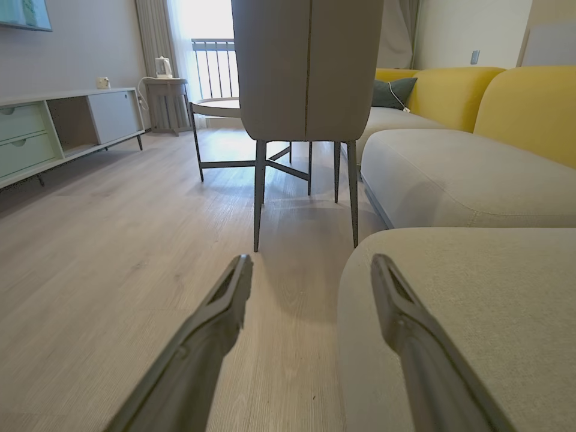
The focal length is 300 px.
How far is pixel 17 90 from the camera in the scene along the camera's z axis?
6.229ft

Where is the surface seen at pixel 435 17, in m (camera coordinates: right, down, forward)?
(1.465, -1.978, 2.791)

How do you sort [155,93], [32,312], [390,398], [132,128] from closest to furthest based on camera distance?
[390,398] < [32,312] < [132,128] < [155,93]

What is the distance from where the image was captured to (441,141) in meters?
1.160

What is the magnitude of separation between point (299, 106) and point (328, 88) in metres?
0.100

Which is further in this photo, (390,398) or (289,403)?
(289,403)

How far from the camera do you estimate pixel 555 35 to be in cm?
141.8

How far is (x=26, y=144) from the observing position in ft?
5.105

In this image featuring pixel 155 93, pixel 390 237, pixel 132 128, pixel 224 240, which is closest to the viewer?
pixel 390 237

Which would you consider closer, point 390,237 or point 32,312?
point 390,237

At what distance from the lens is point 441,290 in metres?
0.355

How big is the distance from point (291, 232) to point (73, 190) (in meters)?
1.431

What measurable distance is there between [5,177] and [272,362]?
5.274 ft

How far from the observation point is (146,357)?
71.4 centimetres

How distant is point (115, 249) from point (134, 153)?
1724 millimetres

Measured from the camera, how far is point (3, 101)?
139.6cm

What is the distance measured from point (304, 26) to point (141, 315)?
896 mm

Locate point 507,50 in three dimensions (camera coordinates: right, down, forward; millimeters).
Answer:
(1447, -1092, 1804)

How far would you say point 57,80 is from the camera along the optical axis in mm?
2211

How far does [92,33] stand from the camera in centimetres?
254.6

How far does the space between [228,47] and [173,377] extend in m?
4.053

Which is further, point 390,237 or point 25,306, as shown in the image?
point 25,306

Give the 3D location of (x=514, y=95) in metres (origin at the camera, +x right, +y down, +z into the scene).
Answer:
(1.061, -0.565, 1.289)
